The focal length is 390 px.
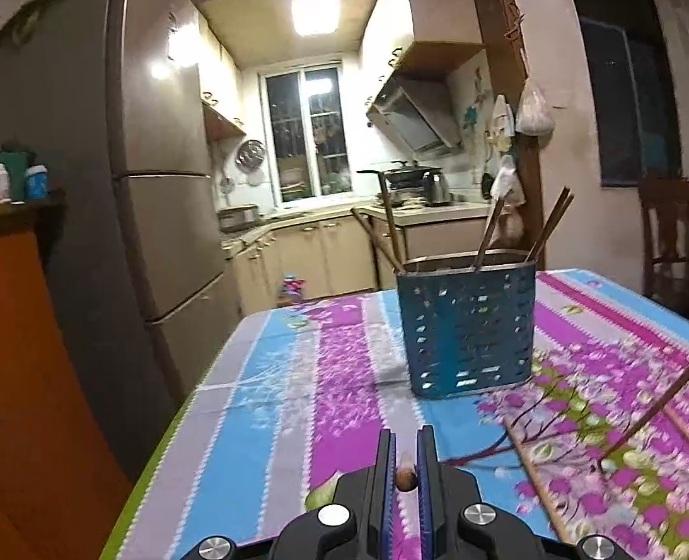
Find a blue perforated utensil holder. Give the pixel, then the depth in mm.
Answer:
[465, 327], 384 mm

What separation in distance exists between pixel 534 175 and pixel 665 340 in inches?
50.80

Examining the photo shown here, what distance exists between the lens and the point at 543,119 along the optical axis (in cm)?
139.7

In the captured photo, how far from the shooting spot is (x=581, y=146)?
4.881 feet

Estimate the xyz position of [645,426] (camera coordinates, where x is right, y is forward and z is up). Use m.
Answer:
(0.288, 0.270, -0.133)

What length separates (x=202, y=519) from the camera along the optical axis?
28.0 centimetres

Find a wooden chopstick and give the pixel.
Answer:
(405, 480)

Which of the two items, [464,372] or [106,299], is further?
[106,299]

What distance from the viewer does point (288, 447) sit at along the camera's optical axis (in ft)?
1.211

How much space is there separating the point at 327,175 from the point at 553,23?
103.21 inches

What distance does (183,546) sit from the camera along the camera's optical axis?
249mm

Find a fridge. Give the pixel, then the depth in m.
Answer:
(153, 223), 0.889 m

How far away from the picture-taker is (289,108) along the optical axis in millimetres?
3522

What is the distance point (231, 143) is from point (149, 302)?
2948 mm

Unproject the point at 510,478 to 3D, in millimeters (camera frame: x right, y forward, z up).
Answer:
(134, 267, -161)

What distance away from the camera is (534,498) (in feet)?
0.778

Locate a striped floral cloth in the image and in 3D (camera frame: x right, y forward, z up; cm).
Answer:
(292,412), at (-6.4, 43.2, -15.2)

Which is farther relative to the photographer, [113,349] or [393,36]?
[393,36]

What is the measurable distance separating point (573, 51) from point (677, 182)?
900 mm

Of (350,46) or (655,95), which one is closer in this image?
(655,95)

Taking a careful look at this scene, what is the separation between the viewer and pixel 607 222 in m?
1.580
